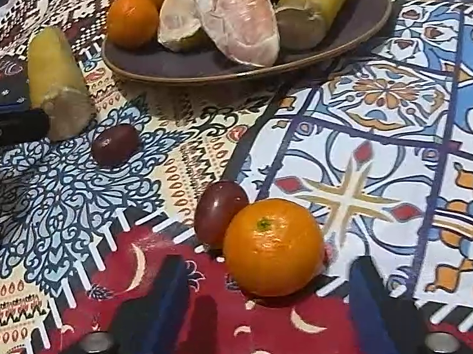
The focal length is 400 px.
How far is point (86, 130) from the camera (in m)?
0.221
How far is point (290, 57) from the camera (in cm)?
21.4
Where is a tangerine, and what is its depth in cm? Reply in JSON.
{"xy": [274, 238], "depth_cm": 12.3}
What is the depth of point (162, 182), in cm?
17.7
